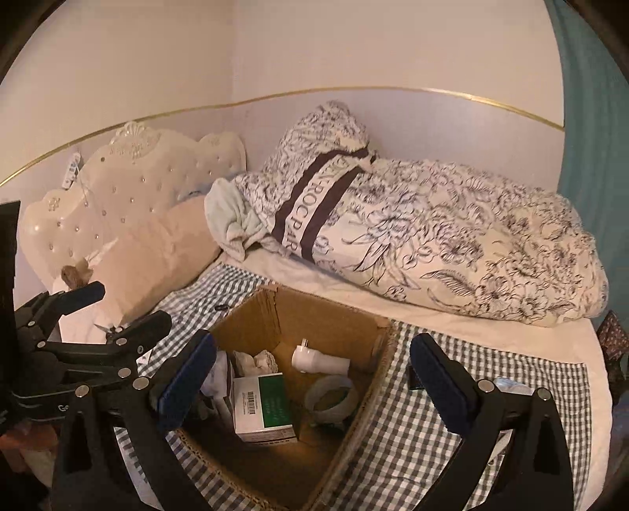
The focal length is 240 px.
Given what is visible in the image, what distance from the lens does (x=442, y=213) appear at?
53.0 cm

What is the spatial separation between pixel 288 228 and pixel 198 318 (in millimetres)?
312

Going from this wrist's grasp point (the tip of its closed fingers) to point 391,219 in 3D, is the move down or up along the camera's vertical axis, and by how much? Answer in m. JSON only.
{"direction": "up", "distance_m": 0.141}

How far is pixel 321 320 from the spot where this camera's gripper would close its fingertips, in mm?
253

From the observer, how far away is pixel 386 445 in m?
0.280

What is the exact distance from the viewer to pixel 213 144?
4.501 ft

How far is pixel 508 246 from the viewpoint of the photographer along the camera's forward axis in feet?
1.534

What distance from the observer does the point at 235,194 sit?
0.764m

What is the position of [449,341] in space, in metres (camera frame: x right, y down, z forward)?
(0.284, 0.162, 0.434)

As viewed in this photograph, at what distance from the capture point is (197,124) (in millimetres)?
1286

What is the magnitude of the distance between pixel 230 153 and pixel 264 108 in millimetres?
395

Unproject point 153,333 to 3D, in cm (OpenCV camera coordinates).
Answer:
(-9.9, 4.2, 12.1)

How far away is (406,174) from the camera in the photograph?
2.257ft

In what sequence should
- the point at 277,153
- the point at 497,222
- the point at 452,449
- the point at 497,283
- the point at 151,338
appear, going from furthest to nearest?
1. the point at 277,153
2. the point at 497,222
3. the point at 497,283
4. the point at 452,449
5. the point at 151,338

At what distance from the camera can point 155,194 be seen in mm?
1104

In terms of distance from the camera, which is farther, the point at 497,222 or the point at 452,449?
the point at 497,222

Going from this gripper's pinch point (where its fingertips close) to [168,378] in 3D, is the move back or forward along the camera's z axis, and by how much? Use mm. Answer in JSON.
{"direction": "back", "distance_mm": 57}

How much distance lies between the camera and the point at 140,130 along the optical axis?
93.6 cm

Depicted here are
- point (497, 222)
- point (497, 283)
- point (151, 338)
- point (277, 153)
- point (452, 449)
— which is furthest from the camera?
point (277, 153)

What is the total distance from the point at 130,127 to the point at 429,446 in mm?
1682

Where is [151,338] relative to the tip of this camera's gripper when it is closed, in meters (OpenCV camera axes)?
(-0.100, 0.009, -0.011)

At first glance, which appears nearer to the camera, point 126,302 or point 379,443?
point 379,443

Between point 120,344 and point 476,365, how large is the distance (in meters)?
0.535

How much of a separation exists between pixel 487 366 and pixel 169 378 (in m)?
0.520

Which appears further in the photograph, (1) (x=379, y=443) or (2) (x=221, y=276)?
(2) (x=221, y=276)

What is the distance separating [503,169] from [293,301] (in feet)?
3.716

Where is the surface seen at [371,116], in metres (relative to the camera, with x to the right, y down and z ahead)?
(0.295, -0.758, 1.053)
